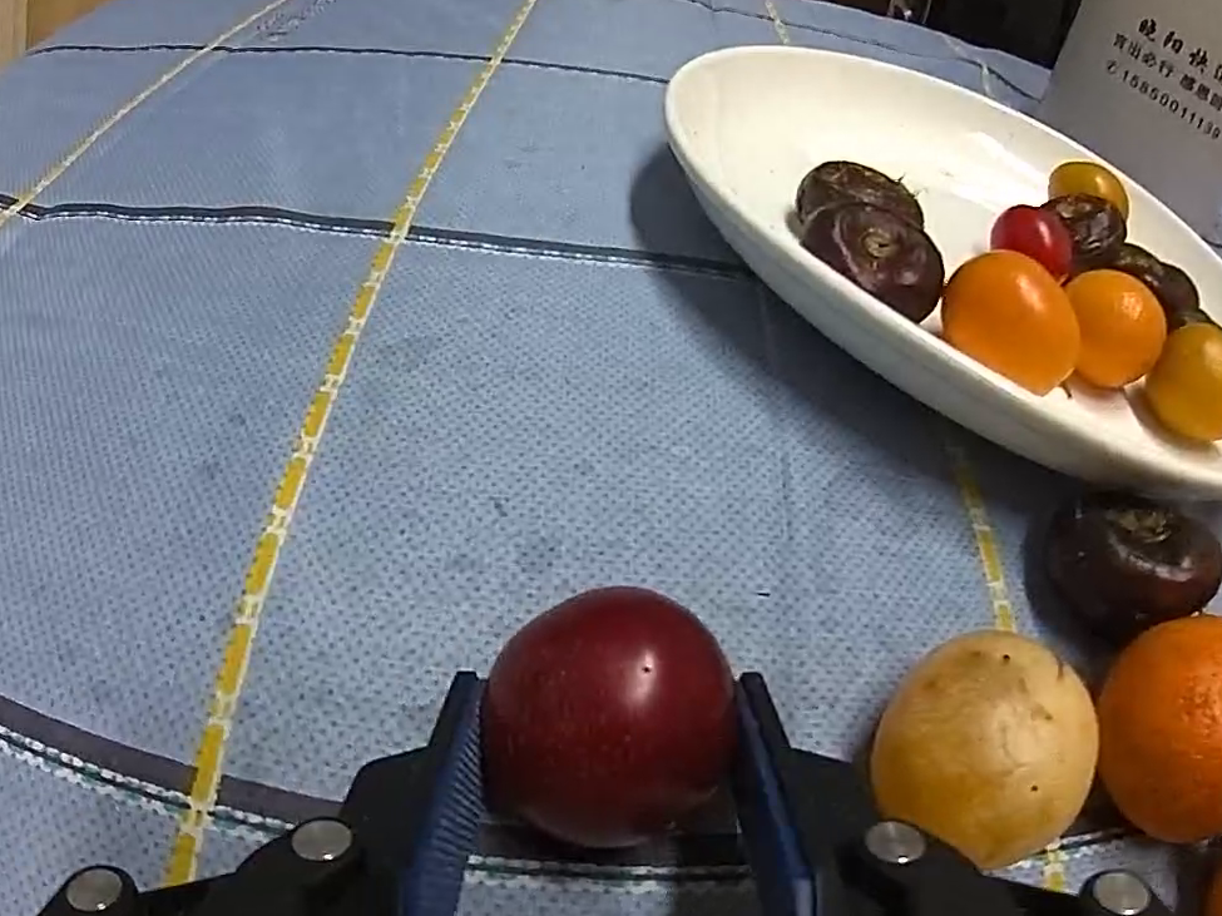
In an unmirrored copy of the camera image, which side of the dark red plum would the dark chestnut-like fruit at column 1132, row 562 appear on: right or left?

Right.

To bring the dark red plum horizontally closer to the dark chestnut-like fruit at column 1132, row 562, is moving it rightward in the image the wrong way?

No.

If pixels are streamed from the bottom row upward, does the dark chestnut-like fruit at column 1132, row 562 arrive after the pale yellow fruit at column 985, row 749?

Yes.

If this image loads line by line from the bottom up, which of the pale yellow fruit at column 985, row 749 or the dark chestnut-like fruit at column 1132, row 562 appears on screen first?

The pale yellow fruit.

